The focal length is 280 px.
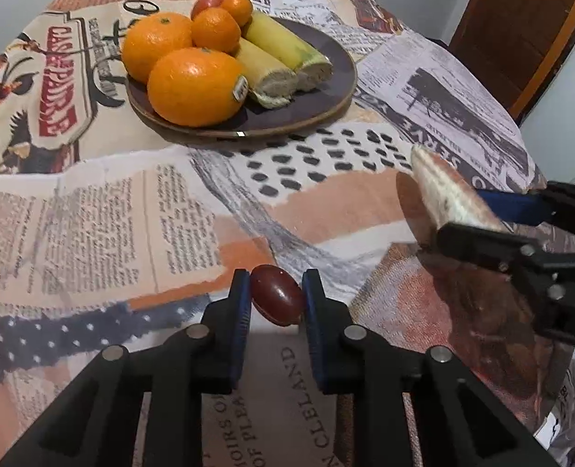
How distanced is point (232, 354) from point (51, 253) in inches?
4.97

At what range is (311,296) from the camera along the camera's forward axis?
0.10 meters

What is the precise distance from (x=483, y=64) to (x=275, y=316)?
7.226 ft

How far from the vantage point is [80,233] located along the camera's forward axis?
12.8 cm

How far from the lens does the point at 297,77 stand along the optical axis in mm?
178

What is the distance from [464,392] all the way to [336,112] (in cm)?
19.6

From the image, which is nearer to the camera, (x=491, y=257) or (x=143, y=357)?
(x=143, y=357)

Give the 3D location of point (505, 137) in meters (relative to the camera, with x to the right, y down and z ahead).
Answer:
(0.258, -0.104, 0.245)

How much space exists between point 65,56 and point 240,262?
32.7cm

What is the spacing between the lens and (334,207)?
15.9 cm

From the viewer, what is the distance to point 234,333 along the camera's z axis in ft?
0.27

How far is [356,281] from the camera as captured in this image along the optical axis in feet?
0.46

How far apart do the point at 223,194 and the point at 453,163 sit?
19.0cm

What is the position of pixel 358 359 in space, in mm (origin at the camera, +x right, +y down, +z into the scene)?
(20, 35, 72)

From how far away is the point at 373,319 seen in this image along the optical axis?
0.13 metres

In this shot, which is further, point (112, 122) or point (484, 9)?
point (484, 9)

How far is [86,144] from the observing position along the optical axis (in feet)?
0.51

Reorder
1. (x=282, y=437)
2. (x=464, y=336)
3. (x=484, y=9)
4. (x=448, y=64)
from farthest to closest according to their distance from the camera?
(x=484, y=9) → (x=448, y=64) → (x=464, y=336) → (x=282, y=437)

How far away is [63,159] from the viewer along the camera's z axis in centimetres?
14.9

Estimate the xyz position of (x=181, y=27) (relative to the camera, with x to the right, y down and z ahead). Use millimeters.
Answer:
(-76, -146, 153)

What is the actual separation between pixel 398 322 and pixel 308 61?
0.18 metres

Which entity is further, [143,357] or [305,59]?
[305,59]

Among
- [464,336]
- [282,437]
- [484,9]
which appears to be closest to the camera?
[282,437]
